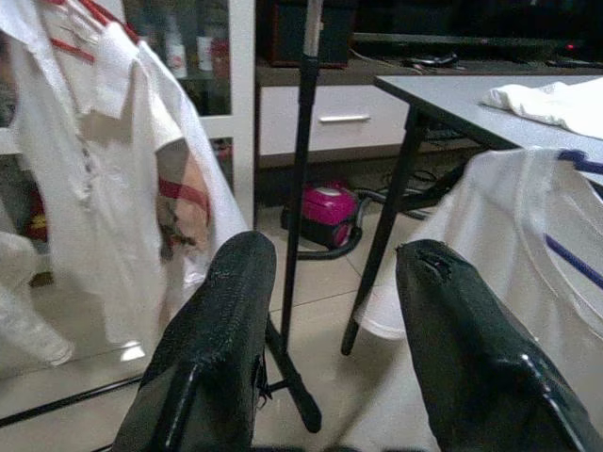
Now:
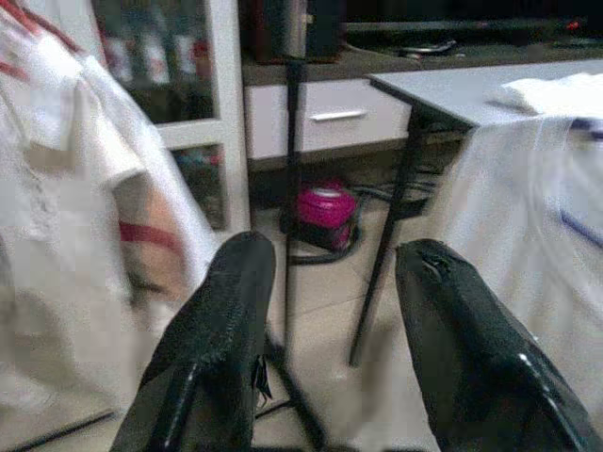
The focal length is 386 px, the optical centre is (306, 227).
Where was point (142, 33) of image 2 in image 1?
[165, 31]
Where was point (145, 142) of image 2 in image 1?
[185, 116]
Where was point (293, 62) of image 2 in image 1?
[308, 61]
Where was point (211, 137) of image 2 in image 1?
[223, 132]
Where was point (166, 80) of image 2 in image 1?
[184, 76]
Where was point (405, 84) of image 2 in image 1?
[409, 86]
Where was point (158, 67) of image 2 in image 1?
[177, 63]
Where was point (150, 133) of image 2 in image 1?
[188, 109]
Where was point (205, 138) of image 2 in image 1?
[217, 133]
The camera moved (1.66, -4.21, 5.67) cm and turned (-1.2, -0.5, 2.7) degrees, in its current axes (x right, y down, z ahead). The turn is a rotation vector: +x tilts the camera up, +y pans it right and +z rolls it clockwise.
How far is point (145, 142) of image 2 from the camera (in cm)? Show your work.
Match in image 1: (185, 116)
Lens distortion: small
With the camera's turn undone = (185, 116) rotated by (1.2, 0.5, -2.7) degrees = (183, 113)
Shift in x = 183 − 145 = 38 px
Pixels from centre = 183 − 306 = -123 px
Depth = (focal length × move right − pixels from centre × move ahead) / shift = (386 × 1.66 − (-123) × 5.67) / 38 = (640.76 − (-697.41)) / 38 = 1338.17 / 38 = 35.2 cm
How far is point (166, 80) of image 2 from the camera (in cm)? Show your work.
Match in image 1: (184, 76)
Lens distortion: small
With the camera's turn undone = (184, 76) rotated by (1.2, 0.5, -2.7) degrees = (180, 73)
Shift in x = 180 − 166 = 14 px
Pixels from centre = 180 − 306 = -126 px
Depth = (focal length × move right − pixels from centre × move ahead) / shift = (386 × 1.66 − (-126) × 5.67) / 14 = (640.76 − (-714.42)) / 14 = 1355.18 / 14 = 96.8 cm
